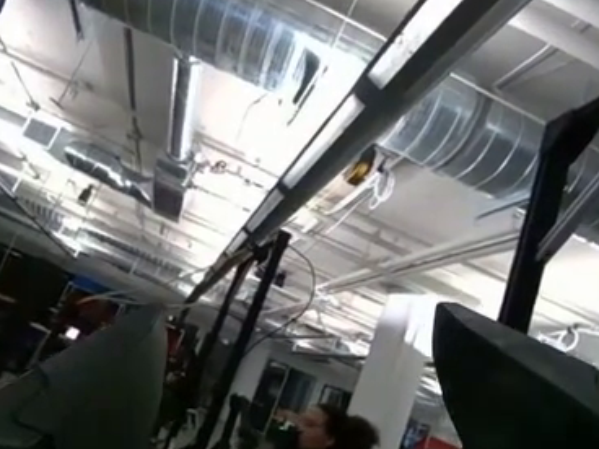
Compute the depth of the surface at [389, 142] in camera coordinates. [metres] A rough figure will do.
2.6 m
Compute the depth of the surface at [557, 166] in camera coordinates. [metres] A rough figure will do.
0.8 m
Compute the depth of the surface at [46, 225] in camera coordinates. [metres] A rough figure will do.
5.6 m
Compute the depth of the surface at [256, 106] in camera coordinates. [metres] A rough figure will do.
3.6 m
